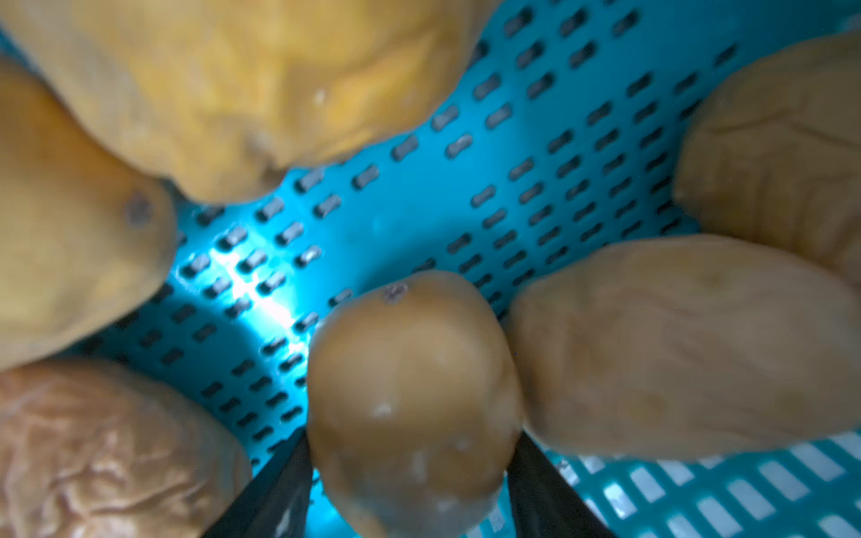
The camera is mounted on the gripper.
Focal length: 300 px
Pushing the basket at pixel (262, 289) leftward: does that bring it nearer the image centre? No.
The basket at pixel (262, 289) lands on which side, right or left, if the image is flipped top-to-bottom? Left.
